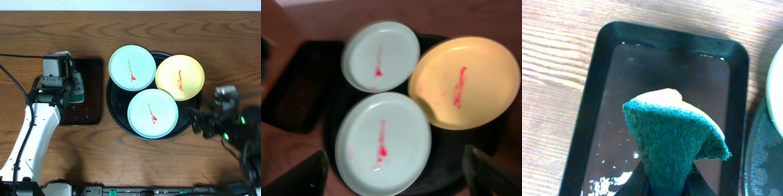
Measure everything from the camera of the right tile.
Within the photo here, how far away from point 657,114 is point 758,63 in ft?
0.81

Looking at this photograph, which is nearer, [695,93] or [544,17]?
[695,93]

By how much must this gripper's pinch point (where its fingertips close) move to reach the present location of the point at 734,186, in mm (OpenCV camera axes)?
(88, 68, 100)

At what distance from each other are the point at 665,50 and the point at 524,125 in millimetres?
213

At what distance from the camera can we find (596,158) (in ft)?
0.75

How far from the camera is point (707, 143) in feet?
0.25

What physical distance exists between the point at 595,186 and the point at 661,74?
16.6cm

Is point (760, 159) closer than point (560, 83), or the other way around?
point (760, 159)

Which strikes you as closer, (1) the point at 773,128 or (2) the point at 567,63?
(1) the point at 773,128

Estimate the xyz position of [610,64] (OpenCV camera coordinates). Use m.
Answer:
(-0.058, -0.047, 0.250)

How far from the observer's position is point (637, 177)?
0.215 feet

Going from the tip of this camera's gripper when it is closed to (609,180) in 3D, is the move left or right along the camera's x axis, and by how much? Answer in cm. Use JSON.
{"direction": "left", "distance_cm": 6.0}

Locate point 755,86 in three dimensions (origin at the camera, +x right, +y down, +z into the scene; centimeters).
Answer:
(14.7, -1.6, 24.0)

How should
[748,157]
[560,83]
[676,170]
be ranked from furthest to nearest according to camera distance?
[560,83] → [748,157] → [676,170]

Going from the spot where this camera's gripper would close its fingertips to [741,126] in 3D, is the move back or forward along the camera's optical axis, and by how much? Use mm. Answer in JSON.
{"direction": "forward", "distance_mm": 106}

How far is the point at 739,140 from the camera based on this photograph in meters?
0.20

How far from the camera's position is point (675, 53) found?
250mm

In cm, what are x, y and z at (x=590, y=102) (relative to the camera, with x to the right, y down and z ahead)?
(-7.4, 0.6, 21.8)

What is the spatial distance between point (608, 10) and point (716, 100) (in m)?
0.21

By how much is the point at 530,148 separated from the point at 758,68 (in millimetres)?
329

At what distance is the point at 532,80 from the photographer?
253mm

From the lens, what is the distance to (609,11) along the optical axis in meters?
0.27

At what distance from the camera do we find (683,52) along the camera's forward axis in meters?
0.25

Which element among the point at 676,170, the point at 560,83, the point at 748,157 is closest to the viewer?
the point at 676,170

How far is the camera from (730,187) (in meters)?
0.20

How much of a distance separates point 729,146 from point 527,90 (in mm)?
278

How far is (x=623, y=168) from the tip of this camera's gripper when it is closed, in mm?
148
